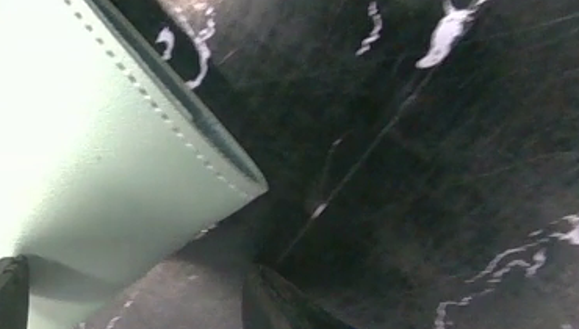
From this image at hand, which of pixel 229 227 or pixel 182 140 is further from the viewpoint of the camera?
pixel 229 227

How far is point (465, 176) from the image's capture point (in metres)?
0.139

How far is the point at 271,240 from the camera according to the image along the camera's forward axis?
14.9 centimetres

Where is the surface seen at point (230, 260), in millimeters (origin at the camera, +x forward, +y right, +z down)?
(152, -13, 22)

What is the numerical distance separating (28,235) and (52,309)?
2.0cm

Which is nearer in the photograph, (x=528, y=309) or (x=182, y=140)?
(x=182, y=140)

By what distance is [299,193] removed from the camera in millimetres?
145

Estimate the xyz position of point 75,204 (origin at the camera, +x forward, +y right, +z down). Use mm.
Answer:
(132, -43, 8)

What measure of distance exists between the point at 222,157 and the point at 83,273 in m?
0.042

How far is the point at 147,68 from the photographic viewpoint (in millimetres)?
130

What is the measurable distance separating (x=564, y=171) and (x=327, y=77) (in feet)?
0.151

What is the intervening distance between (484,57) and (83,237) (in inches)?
3.30

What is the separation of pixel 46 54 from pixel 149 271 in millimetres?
51

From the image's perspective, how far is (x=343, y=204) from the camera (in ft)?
0.473

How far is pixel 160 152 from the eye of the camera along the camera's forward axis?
0.415 ft

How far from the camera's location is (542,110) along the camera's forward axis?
13.4 cm

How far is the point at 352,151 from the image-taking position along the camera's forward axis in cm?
14.0

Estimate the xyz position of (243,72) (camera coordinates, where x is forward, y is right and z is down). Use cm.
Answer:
(13.7, -1.0, -1.8)

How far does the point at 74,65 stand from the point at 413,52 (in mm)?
63

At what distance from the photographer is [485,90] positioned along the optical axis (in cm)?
13.4

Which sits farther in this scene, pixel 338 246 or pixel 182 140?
pixel 338 246
